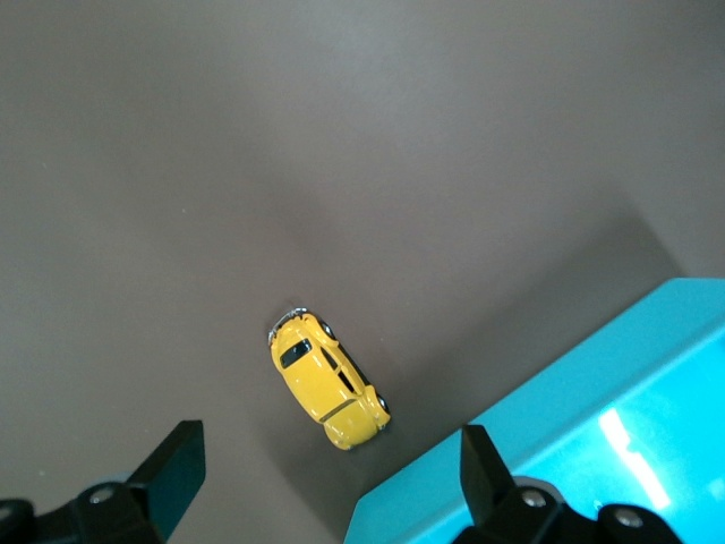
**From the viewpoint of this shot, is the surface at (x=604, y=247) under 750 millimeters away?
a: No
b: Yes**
b

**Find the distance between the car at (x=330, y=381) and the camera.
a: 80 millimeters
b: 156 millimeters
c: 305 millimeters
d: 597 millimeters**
c

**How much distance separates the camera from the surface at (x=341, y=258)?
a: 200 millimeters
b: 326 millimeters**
b

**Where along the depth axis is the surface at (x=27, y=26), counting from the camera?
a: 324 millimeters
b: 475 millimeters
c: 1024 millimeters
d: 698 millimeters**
a

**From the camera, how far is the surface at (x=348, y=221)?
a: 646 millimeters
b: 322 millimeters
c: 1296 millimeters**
b

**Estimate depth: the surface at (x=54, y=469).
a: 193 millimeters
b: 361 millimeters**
b

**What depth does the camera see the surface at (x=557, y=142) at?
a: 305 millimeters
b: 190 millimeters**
a

